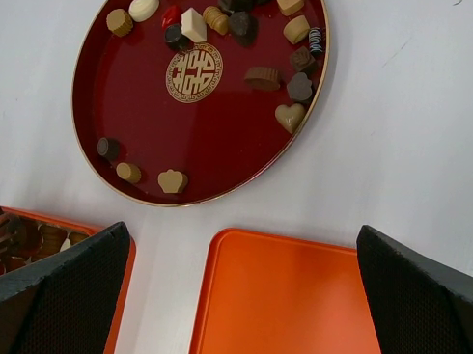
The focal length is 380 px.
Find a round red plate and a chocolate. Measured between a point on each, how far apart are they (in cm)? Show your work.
Round red plate: pixel (220, 139), depth ≈ 38.3 cm
Chocolate: pixel (243, 24), depth ≈ 37.9 cm
Offset in the image plane ≈ 11.8 cm
Depth offset = 38.3 - 37.9 = 0.4 cm
Straight-line distance = √(offset in the image plane² + depth offset²) = √(11.8² + 0.4²) = 11.8 cm
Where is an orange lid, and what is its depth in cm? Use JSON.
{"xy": [284, 342], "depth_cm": 32.8}
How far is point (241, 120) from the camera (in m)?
0.378
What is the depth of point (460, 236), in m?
0.293
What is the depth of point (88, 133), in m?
0.435
